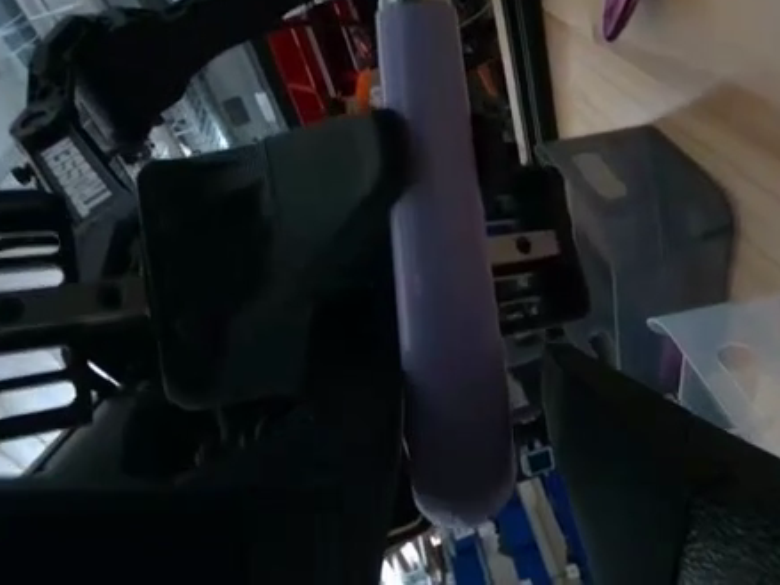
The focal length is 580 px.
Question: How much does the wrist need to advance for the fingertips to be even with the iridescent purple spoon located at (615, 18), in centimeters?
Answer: 32.4 cm

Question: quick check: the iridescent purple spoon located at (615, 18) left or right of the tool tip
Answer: right

